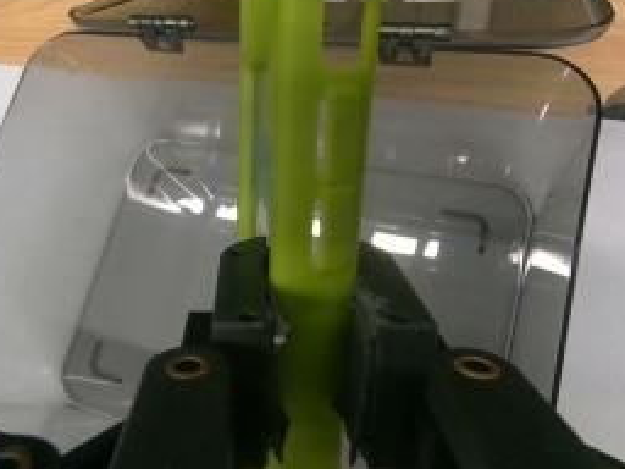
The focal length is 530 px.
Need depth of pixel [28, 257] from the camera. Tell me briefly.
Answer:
Approximately 24.7 centimeters.
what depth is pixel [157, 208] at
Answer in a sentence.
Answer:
The depth is 30.7 centimeters.
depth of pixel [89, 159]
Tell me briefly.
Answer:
Looks like 28.1 centimeters.
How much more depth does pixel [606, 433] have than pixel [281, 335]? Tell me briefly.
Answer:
Around 14.7 centimeters deeper.
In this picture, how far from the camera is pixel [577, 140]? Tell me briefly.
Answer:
Close to 19.2 centimeters.
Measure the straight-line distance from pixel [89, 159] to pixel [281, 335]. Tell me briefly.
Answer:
About 23.5 centimeters, straight-line.
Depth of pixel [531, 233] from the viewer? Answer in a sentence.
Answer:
I'd say 26.4 centimeters.
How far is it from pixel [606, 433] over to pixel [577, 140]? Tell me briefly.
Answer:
About 12.5 centimeters, straight-line.
